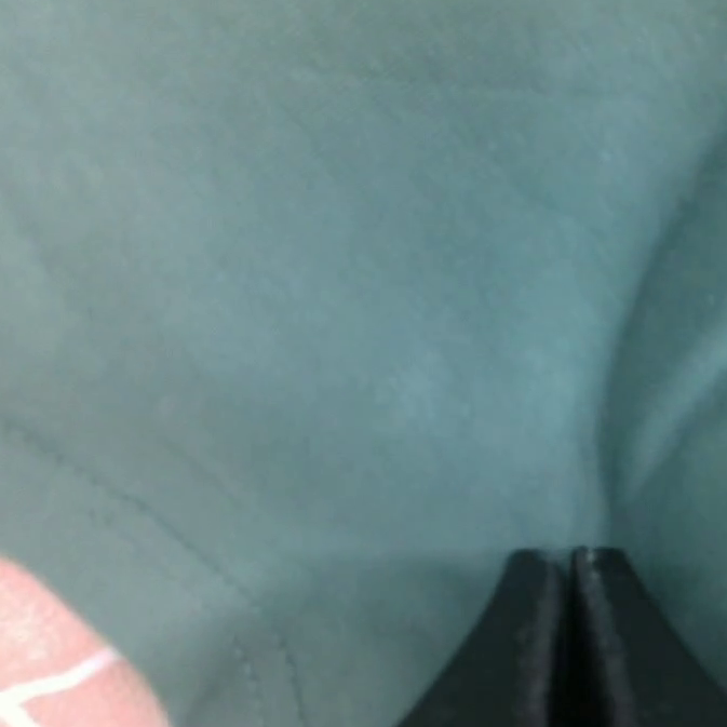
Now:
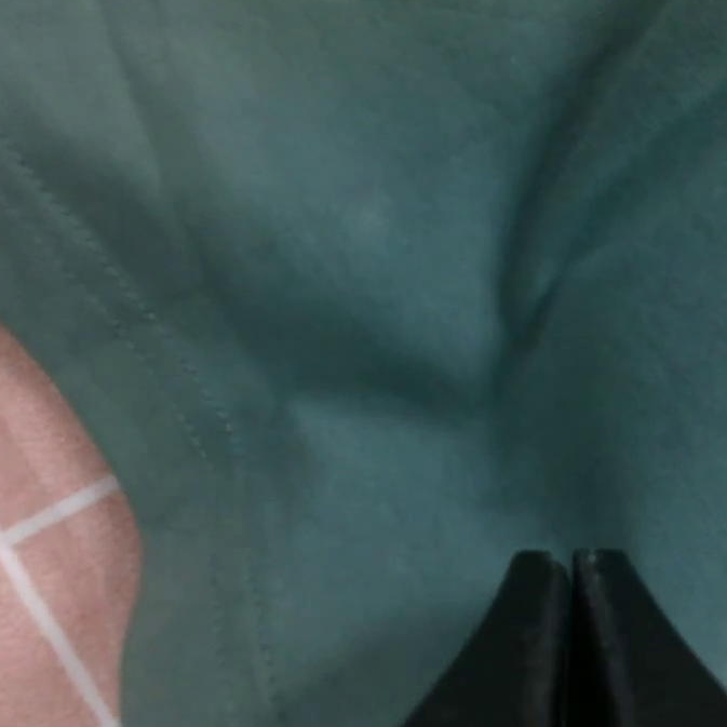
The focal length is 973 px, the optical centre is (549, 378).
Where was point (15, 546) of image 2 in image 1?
[20, 704]
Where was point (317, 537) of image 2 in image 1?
[378, 702]
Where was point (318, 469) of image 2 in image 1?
[371, 638]
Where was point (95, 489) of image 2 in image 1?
[101, 658]
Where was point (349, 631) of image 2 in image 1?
out of view
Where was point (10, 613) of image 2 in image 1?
out of view
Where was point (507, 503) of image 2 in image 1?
hidden
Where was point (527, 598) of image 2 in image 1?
on the gripper
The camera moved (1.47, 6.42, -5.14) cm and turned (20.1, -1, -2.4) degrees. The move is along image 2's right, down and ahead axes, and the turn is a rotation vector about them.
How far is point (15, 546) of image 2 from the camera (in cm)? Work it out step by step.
In image 1: (20, 704)
Lens distortion: small
Without the rotation = (20, 704) rotated by (-20.1, 1, 2.4) degrees = (-88, 1119)
Parallax in y = 1119 - 546 = 573 px
Pixels from centre = 1119 - 378 = 741 px
Depth = (focal length × move down - pixels from centre × move ahead) / parallax = (973 × 6.42 - 741 × (-5.14)) / 573 = (6246.66 - (-3808.74)) / 573 = 10055.4 / 573 = 17.5 cm
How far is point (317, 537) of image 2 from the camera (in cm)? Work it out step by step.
In image 1: (378, 702)
Lens distortion: small
Without the rotation = (378, 702) rotated by (-20.1, 1, 2.4) degrees = (337, 1141)
Parallax in y = 1141 - 537 = 604 px
Pixels from centre = 1141 - 378 = 763 px
Depth = (focal length × move down - pixels from centre × move ahead) / parallax = (973 × 6.42 - 763 × (-5.14)) / 604 = (6246.66 - (-3921.82)) / 604 = 10168.48 / 604 = 16.8 cm
